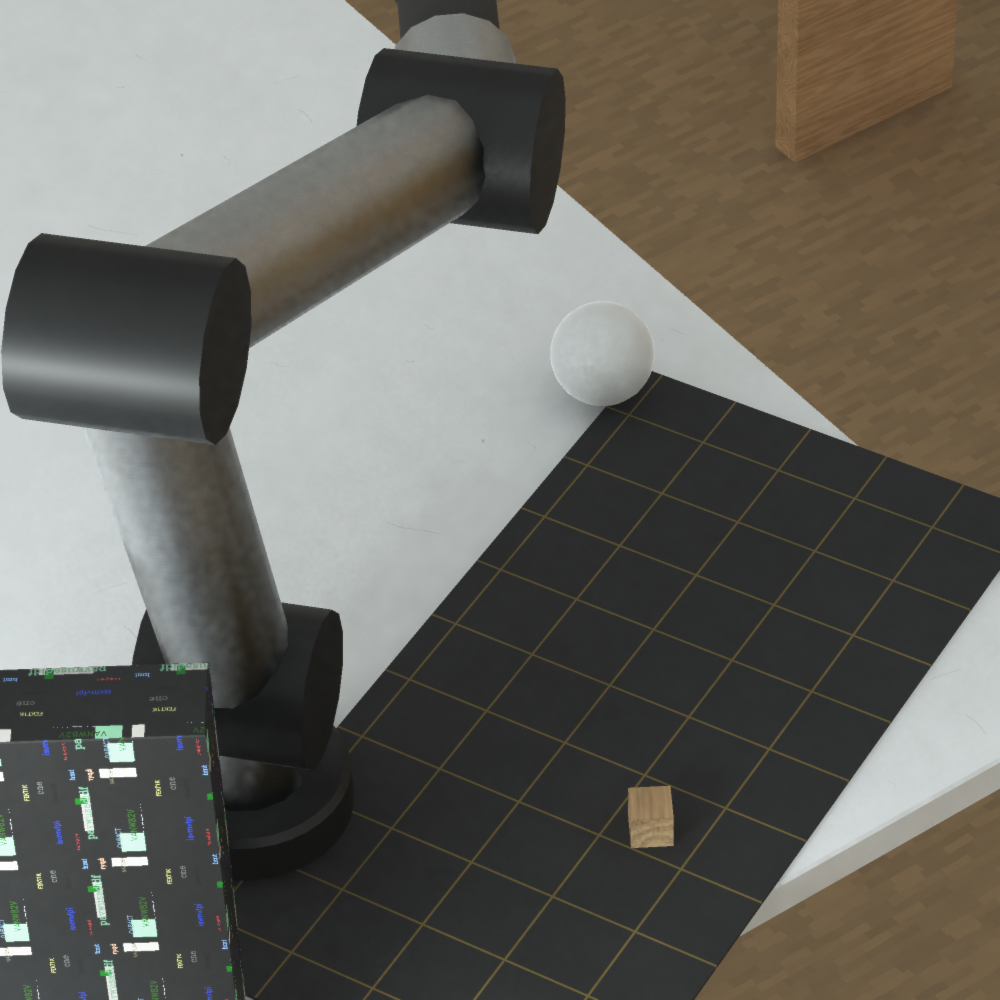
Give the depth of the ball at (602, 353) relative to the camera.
Looks like 2.7 meters.

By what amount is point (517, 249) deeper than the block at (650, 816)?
Around 0.4 meters deeper.

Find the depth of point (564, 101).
Around 2.4 meters.

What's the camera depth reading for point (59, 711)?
Looks like 2.1 meters.

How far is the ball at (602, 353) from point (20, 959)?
About 0.6 meters, straight-line.

